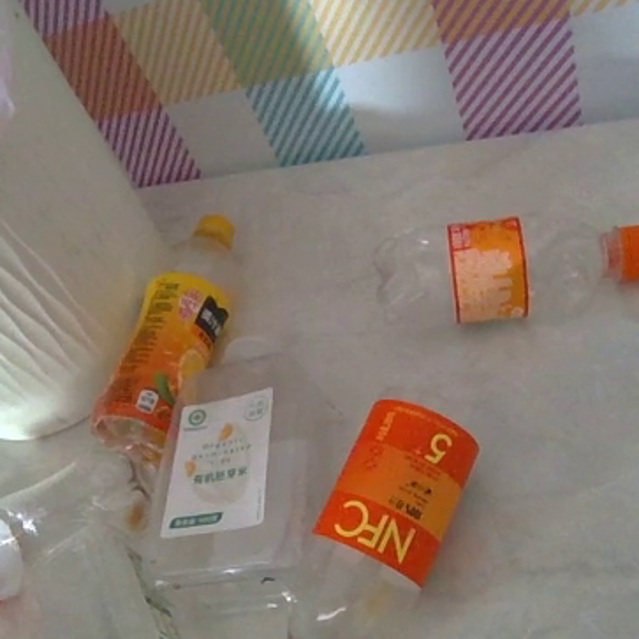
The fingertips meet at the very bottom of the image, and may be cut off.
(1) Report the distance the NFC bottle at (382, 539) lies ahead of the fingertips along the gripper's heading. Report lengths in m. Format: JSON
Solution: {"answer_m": 0.178}
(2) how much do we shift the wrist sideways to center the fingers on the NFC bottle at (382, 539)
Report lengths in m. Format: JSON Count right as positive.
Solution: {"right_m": 0.041}
